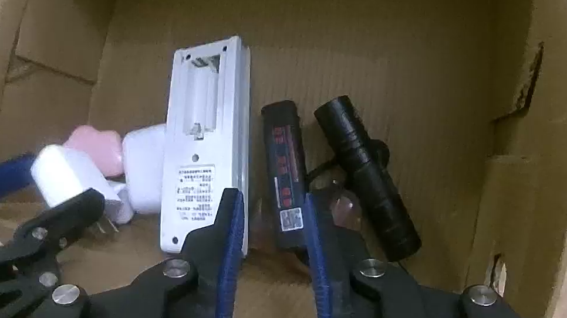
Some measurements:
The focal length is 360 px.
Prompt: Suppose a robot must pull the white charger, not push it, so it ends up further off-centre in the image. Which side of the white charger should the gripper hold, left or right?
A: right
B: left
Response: B

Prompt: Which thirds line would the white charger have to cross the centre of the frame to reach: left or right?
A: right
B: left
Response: A

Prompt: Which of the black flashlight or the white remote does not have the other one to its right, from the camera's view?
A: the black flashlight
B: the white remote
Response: A

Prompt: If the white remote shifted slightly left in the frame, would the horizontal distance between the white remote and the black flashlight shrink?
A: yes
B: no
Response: B

